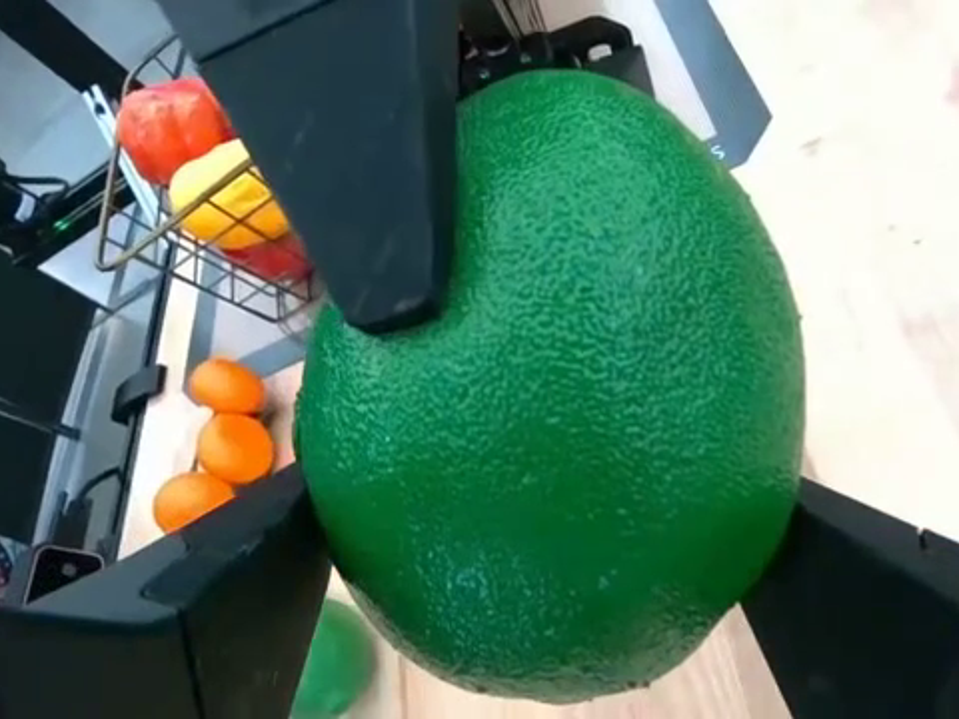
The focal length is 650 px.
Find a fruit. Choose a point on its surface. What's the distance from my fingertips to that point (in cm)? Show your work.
Where the fingertips would meet: pixel (520, 473), depth: about 10.9 cm
Fruit: pixel (550, 438), depth: about 6.8 cm
Ahead = object depth - fingertip depth = 6.8 - 10.9 = -4.1 cm
Right of the fingertips: about -0.1 cm
Down from the fingertips: about -1.1 cm
Straight-line distance = sqrt(ahead^2 + right^2 + down^2) = sqrt((-4.1)^2 + (-0.1)^2 + (-1.1)^2) = 4.2 cm
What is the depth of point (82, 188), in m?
0.720
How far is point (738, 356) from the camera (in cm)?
7.0
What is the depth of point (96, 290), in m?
2.602
